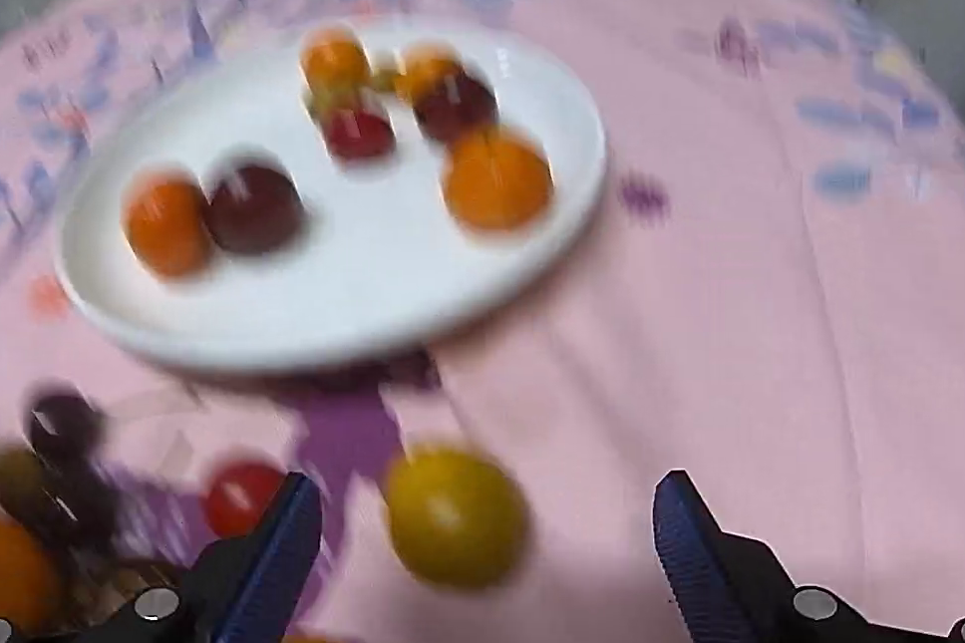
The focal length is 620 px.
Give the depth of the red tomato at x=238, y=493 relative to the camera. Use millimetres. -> The camera is separated from the red tomato at x=238, y=493 by 162 millimetres.
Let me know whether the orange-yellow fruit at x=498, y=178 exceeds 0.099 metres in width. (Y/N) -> N.
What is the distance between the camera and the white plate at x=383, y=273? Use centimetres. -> The distance from the camera to the white plate at x=383, y=273 is 24.0 centimetres.
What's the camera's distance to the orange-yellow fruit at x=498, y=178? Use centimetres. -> The camera is separated from the orange-yellow fruit at x=498, y=178 by 23.2 centimetres.
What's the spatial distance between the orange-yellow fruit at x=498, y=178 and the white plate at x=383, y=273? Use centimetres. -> The Euclidean distance from the orange-yellow fruit at x=498, y=178 to the white plate at x=383, y=273 measures 5.9 centimetres.
